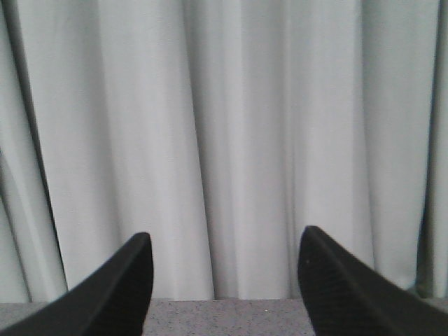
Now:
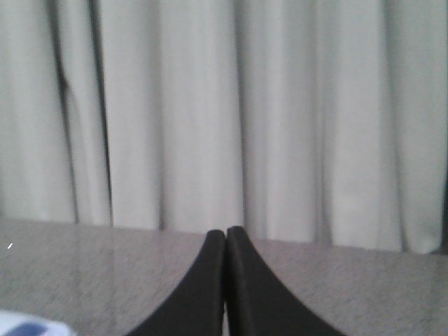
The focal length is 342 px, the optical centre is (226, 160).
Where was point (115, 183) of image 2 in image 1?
[65, 259]
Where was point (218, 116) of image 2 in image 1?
[172, 181]
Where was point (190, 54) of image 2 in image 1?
[132, 111]
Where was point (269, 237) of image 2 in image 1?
[241, 296]
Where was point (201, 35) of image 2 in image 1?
[141, 91]
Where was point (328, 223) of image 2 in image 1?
hidden
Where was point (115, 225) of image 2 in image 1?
hidden
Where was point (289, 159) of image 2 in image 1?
[255, 218]
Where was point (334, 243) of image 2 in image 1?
hidden
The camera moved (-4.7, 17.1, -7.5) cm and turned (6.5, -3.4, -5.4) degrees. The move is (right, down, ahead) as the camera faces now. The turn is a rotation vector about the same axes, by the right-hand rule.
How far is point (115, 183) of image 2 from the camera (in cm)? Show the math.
Same point in image 1: (65, 259)
Lens distortion: small
With the camera's turn undone = (65, 259) rotated by (-6.5, 3.4, 5.4) degrees = (73, 284)
Shift in y = 284 - 183 = 101 px
Pixels from centre = 284 - 160 = 124 px
Depth = (focal length · move down - pixels from centre · move ahead) / shift = (342 · 17.1 - 124 · (-7.5)) / 101 = (5848.2 - (-930)) / 101 = 6778.2 / 101 = 67.1 cm
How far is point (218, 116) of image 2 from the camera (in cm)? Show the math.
Same point in image 1: (172, 181)
Lens distortion: small
With the camera's turn undone = (172, 181) rotated by (-6.5, 3.4, 5.4) degrees = (188, 216)
Shift in y = 216 - 116 = 100 px
Pixels from centre = 216 - 160 = 56 px
Depth = (focal length · move down - pixels from centre · move ahead) / shift = (342 · 17.1 - 56 · (-7.5)) / 100 = (5848.2 - (-420)) / 100 = 6268.2 / 100 = 62.7 cm
